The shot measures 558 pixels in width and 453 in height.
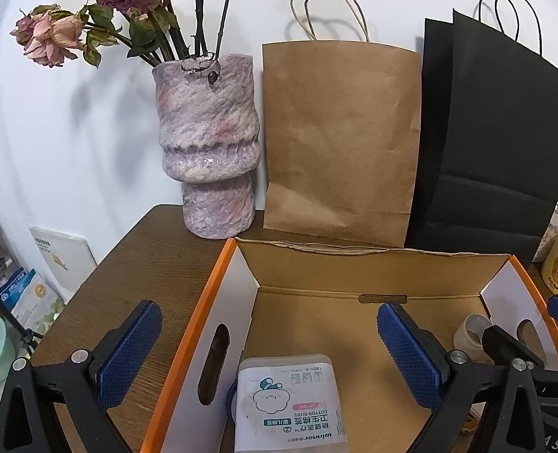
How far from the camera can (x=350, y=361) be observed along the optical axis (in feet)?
0.65

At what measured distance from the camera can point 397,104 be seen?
10.03 inches

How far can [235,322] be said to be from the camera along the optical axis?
205 mm

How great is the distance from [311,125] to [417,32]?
0.22 m

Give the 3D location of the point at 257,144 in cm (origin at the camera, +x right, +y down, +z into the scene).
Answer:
(-2.7, -10.4, 31.0)

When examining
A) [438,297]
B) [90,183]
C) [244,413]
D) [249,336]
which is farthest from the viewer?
[90,183]

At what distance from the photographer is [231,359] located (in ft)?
0.60

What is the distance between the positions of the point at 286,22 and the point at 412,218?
1.038ft

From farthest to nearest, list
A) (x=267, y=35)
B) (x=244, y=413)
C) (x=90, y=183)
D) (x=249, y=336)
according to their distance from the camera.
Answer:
(x=90, y=183)
(x=267, y=35)
(x=249, y=336)
(x=244, y=413)

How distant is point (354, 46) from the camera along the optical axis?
0.23m

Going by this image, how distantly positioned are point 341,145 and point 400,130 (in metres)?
0.08

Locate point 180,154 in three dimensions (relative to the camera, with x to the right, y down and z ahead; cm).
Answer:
(-11.1, -8.2, 26.7)

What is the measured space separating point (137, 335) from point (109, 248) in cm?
64.3

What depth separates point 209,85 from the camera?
0.23 metres

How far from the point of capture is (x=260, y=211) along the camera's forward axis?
1.324 feet

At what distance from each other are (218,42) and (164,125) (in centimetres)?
11.3

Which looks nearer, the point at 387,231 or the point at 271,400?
the point at 271,400

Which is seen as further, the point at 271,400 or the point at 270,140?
the point at 270,140

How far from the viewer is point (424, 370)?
62 millimetres

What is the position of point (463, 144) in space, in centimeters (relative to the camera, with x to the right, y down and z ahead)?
(20.7, -9.0, 22.0)

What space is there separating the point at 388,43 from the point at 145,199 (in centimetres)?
50.6

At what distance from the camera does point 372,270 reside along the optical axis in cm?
23.8

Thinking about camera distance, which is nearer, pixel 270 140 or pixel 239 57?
pixel 239 57
